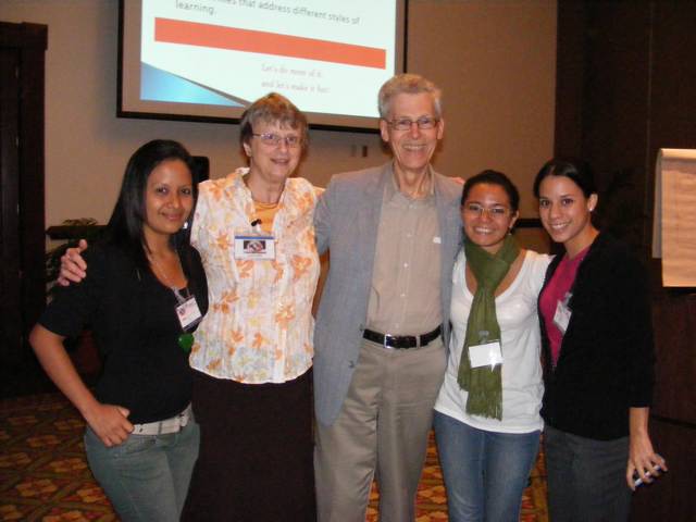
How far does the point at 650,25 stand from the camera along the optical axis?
21.4 ft

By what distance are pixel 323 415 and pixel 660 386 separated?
47.1 inches

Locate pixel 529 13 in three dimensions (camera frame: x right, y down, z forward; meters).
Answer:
(2.04, -2.79, 7.15)

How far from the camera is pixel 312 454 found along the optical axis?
2.24 metres

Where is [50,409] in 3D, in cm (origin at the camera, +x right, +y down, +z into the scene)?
(-208, 104, 443)

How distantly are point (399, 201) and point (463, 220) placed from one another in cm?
25

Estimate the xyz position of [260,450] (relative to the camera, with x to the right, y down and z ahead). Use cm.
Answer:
(-29, 62, 208)

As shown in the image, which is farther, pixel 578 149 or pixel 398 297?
pixel 578 149

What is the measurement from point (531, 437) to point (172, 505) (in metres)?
1.13

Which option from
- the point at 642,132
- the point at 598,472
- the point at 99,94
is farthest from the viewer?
the point at 642,132

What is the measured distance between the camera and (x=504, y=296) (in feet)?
6.88

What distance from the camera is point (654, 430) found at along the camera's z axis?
89.6 inches

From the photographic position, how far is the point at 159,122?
5156 millimetres

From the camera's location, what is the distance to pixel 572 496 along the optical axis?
1887 mm

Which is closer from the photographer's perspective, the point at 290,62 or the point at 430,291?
the point at 430,291

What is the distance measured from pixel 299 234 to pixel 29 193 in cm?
344

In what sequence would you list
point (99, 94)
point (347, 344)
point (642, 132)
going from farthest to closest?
point (642, 132) → point (99, 94) → point (347, 344)

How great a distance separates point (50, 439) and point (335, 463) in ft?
8.05

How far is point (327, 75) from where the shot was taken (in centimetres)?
548

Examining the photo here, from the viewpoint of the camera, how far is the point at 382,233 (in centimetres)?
228

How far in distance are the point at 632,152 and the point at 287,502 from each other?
6038mm

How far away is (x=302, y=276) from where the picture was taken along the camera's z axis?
2.13m
